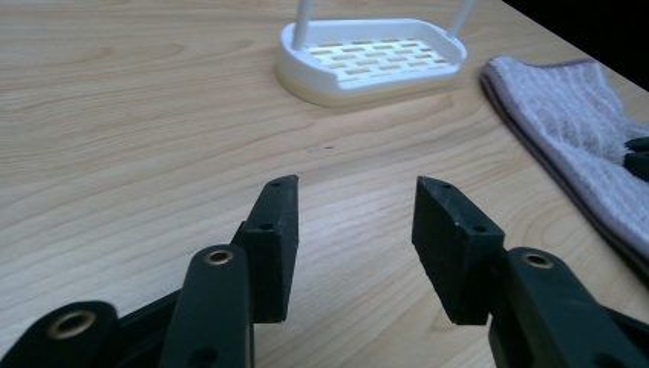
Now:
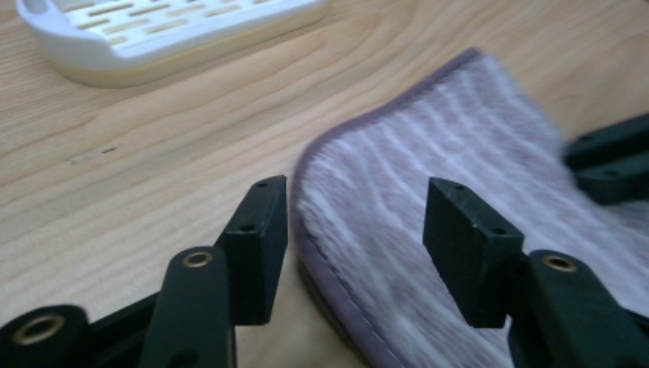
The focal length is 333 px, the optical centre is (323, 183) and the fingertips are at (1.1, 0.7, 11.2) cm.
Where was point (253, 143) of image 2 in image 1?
[419, 163]
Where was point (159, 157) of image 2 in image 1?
[361, 159]
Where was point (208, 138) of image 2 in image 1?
[390, 154]
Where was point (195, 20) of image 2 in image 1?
[374, 71]
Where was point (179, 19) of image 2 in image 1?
[364, 67]
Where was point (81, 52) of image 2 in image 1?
[319, 80]
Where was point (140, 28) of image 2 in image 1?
[341, 69]
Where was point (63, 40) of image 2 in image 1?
[311, 70]
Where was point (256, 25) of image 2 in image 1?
[414, 82]
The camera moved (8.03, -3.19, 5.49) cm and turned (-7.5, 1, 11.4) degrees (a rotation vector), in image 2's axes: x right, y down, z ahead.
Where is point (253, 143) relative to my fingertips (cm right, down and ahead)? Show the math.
In image 1: (419, 163)
Lens distortion: small
With the camera's turn undone = (419, 163) rotated by (7.5, -1, -11.4) degrees = (404, 101)
Disparity in x = 404 − 253 = 151 px
Pixels from centre = 404 − 323 = 81 px
Depth = (focal length × move right − pixels from centre × move ahead) ÷ disparity = (333 × 8.03 − 81 × 5.49) ÷ 151 = (2673.99 − 444.69) ÷ 151 = 2229.3 ÷ 151 = 14.8 cm
Right of the camera = (x − centre x) × depth ÷ focal length = (253 − 323) × 14.8 ÷ 333 = -3.1 cm
Down from the camera = (y − centre y) × depth ÷ focal length = (143 − 183) × 14.8 ÷ 333 = -1.8 cm
From the fingertips = (right, down, depth) − fingertips = (-3.1, -1.8, 14.8) − (1.1, 0.7, 11.2) = (-4.2, -2.5, 3.6) cm
Would closing now pinch that exact spot? no
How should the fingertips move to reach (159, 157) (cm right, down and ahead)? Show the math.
In image 1: (361, 159)
Lens distortion: small
With the camera's turn undone = (361, 159) rotated by (7.5, -1, -11.4) degrees = (346, 108)
Disparity in x = 346 − 159 = 187 px
Pixels from centre = 346 − 323 = 23 px
Depth = (focal length × move right − pixels from centre × move ahead) ÷ disparity = (333 × 8.03 − 23 × 5.49) ÷ 187 = (2673.99 − 126.27) ÷ 187 = 2547.72 ÷ 187 = 13.6 cm
Right of the camera = (x − centre x) × depth ÷ focal length = (159 − 323) × 13.6 ÷ 333 = -6.7 cm
Down from the camera = (y − centre y) × depth ÷ focal length = (157 − 183) × 13.6 ÷ 333 = -1.1 cm
From the fingertips = (right, down, depth) − fingertips = (-6.7, -1.1, 13.6) − (1.1, 0.7, 11.2) = (-7.8, -1.8, 2.4) cm
Would closing now pinch that exact spot? no
